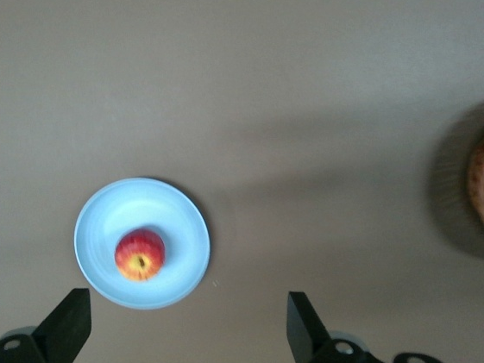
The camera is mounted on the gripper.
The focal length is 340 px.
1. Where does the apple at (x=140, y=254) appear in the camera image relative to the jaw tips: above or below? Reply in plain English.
The apple at (x=140, y=254) appears above the jaw tips in the camera image.
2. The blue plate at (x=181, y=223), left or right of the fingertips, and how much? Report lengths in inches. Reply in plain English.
Something like 1.3 inches left.
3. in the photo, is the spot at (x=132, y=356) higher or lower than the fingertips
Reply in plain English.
The spot at (x=132, y=356) is lower in the photo.
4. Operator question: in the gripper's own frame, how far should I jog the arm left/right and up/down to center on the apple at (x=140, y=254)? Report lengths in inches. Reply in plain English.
It's 3.3 inches left and 2.2 inches down.
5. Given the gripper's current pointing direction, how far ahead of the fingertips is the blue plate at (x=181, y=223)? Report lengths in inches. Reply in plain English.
Something like 13.2 inches.
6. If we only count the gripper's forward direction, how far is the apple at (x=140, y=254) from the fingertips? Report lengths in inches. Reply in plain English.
Roughly 11.1 inches ahead of the tips.
